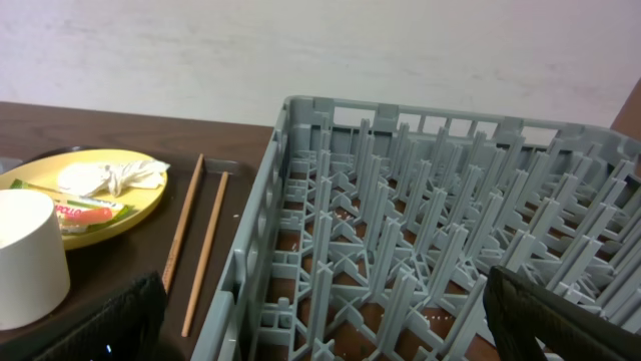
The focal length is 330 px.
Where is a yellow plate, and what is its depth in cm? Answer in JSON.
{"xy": [38, 171], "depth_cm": 39.2}
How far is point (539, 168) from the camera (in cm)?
39.6
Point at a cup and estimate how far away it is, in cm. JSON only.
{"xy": [34, 272], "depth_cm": 22.9}
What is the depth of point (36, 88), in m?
0.589
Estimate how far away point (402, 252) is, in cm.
33.5
